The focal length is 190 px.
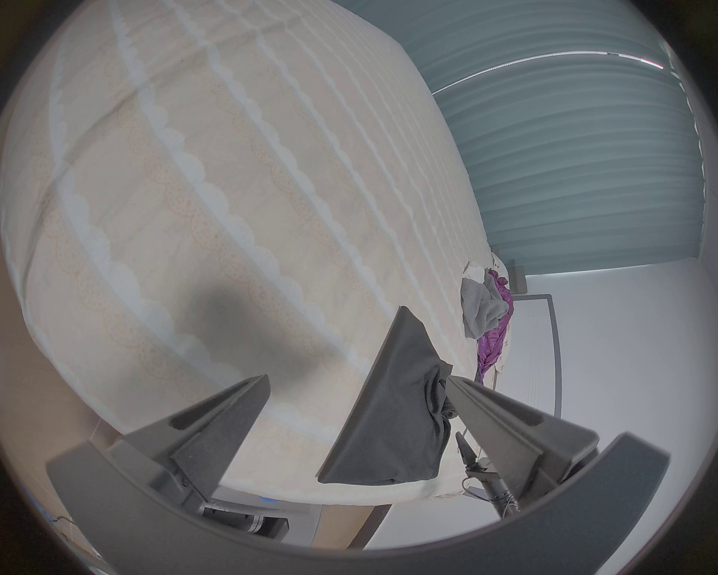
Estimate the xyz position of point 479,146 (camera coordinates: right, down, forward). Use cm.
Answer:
(84.4, -98.8, 102.1)

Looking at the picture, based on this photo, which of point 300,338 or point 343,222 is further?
point 343,222

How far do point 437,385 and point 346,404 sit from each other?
18.1 cm

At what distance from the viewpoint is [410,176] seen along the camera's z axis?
0.316 metres

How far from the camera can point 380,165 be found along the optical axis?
248 millimetres

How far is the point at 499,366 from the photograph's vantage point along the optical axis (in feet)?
3.325

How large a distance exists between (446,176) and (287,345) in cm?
65.1

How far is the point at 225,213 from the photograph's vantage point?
110mm

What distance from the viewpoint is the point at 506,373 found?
1015 mm

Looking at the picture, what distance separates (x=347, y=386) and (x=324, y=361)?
0.132 feet

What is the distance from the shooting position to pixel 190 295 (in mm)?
93

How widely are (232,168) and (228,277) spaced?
80 mm

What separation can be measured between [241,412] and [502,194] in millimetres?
1745

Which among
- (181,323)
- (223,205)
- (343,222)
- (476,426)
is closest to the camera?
(476,426)

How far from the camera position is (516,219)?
1.210 metres

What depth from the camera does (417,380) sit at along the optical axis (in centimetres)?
24.6

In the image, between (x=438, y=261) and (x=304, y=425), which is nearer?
(x=304, y=425)

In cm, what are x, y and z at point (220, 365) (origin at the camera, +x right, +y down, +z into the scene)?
(-8.7, 4.9, 10.2)

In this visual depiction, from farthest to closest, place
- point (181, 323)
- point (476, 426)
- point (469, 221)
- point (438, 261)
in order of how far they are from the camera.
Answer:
point (469, 221)
point (438, 261)
point (181, 323)
point (476, 426)

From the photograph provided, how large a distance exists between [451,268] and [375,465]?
0.418 meters

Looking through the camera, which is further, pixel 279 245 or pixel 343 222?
pixel 343 222

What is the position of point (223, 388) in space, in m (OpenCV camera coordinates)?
(-0.087, 0.064, 0.102)

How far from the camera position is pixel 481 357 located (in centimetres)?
64.2
